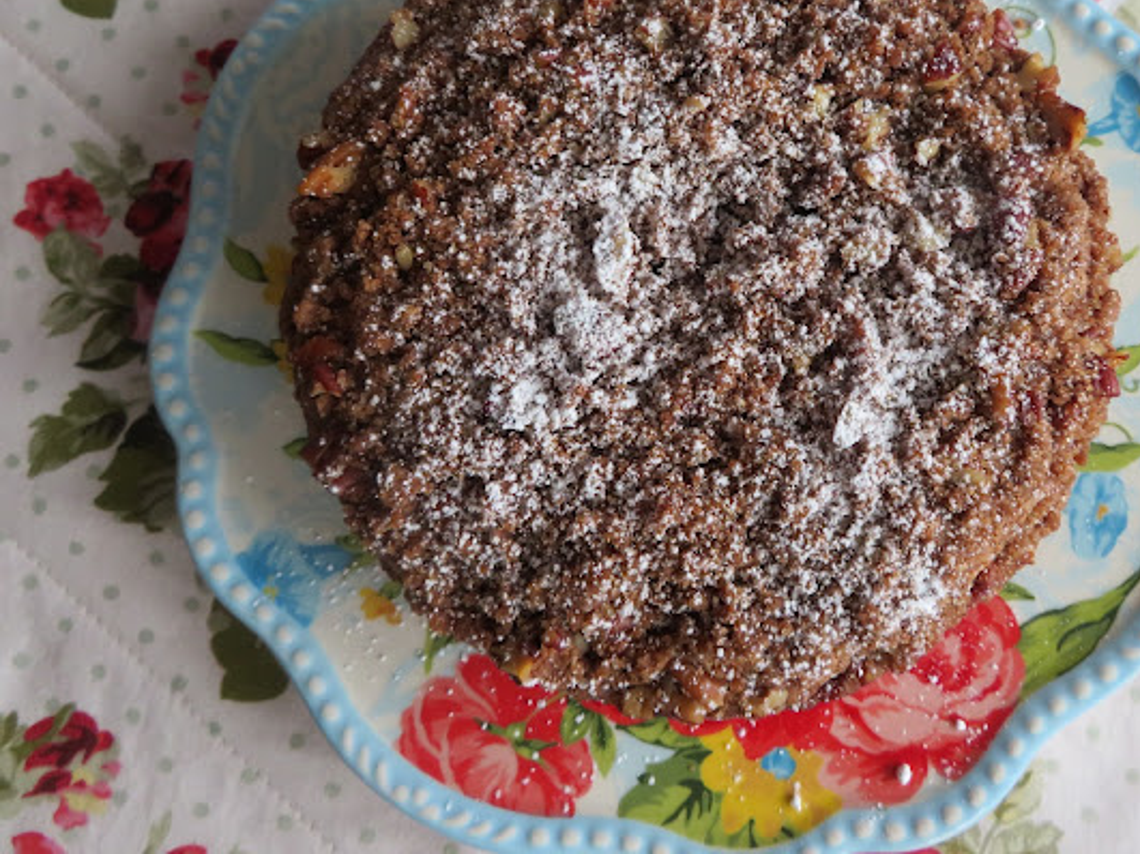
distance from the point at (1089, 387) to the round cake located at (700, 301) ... 10.1 cm
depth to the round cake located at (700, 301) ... 37.0 cm
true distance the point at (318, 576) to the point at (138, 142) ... 14.7 cm
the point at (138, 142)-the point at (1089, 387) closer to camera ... The point at (1089, 387)
